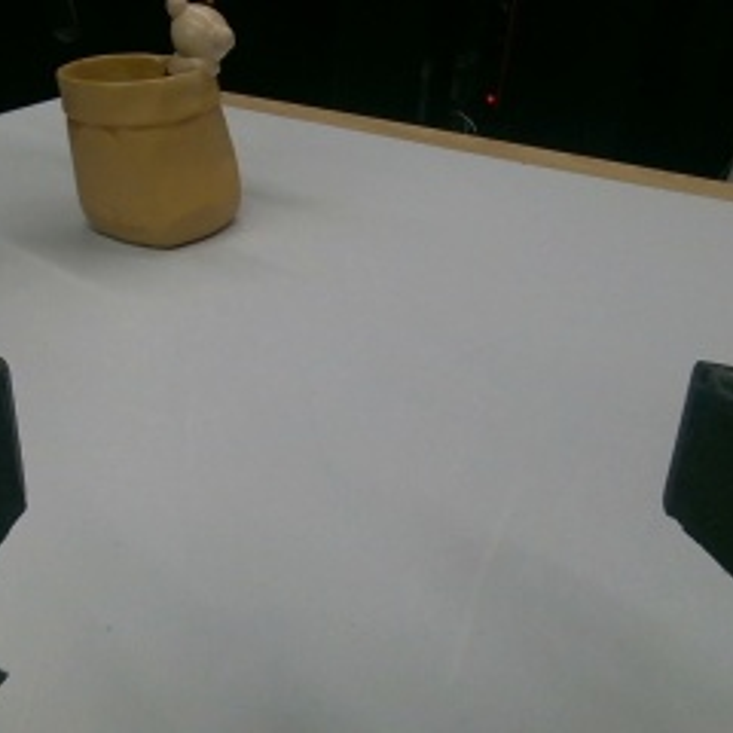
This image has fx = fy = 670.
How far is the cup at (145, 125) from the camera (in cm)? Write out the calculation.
Real size ~ 7.4 cm
Endpoints: (67, 129), (223, 122)
Apparent size = sqrt((223 - 67)**2 + (129 - 122)**2) = 156 px
Distance from the camera = focal length * real size / apparent size = 670 * 7.4 / 156 = 31.8 cm
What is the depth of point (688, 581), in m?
0.162
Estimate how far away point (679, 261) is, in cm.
30.0
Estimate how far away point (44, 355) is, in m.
0.255
